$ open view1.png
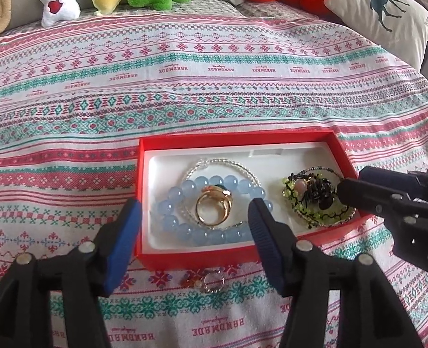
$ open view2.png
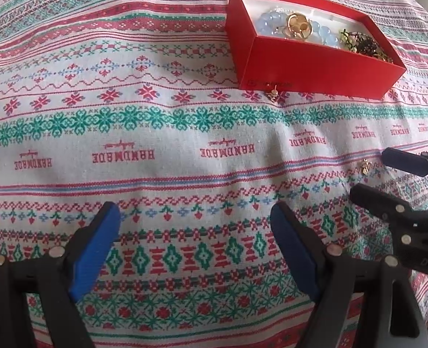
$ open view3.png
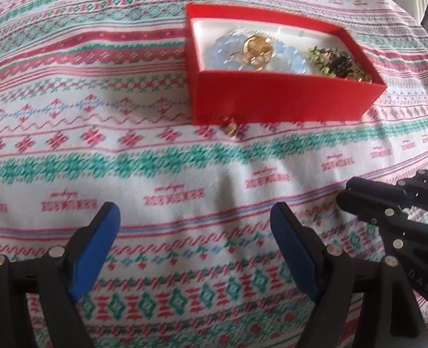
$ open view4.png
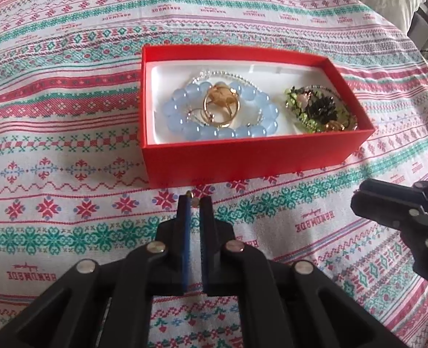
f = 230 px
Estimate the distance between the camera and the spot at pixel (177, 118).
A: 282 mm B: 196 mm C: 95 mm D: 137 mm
D
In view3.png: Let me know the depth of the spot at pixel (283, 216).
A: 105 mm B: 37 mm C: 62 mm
A
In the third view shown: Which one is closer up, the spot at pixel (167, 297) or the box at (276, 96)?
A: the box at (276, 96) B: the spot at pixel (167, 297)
B
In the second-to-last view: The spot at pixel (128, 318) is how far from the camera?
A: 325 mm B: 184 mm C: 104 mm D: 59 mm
C
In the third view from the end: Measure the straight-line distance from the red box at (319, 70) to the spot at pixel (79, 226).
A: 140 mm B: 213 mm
B
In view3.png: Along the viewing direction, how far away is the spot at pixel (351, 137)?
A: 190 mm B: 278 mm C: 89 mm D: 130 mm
A
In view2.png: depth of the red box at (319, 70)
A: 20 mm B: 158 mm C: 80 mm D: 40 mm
B
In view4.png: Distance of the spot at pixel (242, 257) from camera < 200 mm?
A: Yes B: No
A
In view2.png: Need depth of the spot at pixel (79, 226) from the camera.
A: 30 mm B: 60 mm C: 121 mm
C
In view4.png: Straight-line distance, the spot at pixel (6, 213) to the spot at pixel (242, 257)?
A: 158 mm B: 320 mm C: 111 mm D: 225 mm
A
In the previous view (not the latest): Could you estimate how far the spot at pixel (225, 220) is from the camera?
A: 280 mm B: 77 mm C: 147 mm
C
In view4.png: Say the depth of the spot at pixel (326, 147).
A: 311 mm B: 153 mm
B
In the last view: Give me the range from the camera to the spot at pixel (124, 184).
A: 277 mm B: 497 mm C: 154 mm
C
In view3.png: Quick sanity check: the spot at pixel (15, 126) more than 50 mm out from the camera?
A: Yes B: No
A
